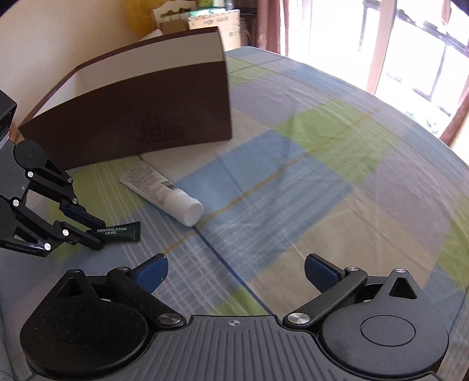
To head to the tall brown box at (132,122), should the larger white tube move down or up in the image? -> up
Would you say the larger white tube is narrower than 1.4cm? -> no
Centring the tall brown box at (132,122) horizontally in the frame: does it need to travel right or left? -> right
